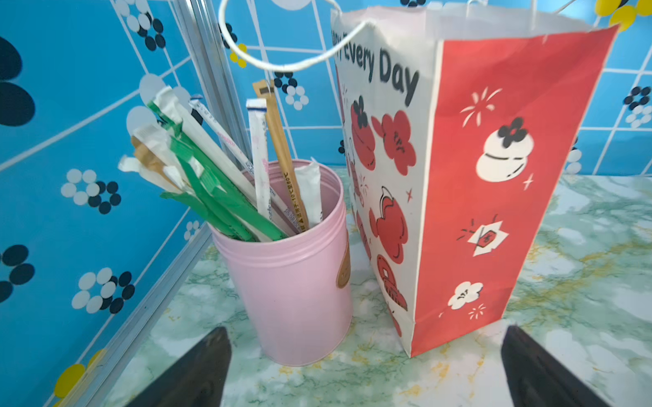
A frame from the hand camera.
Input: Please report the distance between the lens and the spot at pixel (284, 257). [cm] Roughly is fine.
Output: 20 centimetres
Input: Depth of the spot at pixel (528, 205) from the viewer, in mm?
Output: 189 millimetres
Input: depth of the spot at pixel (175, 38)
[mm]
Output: 435 millimetres
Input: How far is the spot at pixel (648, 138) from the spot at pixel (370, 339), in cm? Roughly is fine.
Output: 58 centimetres
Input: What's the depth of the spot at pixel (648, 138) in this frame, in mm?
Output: 409 millimetres
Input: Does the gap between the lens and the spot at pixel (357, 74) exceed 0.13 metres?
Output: yes
